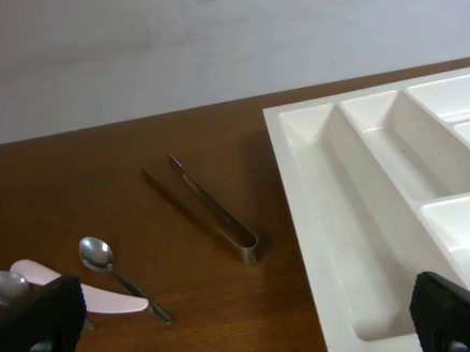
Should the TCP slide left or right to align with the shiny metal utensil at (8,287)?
left

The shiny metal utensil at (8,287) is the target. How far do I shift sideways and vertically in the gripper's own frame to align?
22.7 cm to the left; 16.8 cm down

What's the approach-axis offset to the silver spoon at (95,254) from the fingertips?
19.5 cm

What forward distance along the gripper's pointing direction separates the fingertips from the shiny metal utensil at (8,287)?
17.0 cm

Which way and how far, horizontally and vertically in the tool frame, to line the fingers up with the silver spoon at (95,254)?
15.0 cm to the left; 14.9 cm down

